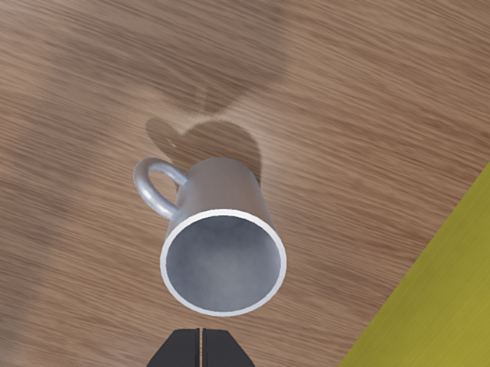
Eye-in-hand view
Would the gripper have to move left or right to meet the mug?
The mug? right.
What is the current distance between the fingertips and the spot at column 455, row 31? Measure in centimeters.
About 27 cm.
left or right of the jaws: the spot at column 455, row 163
Right!
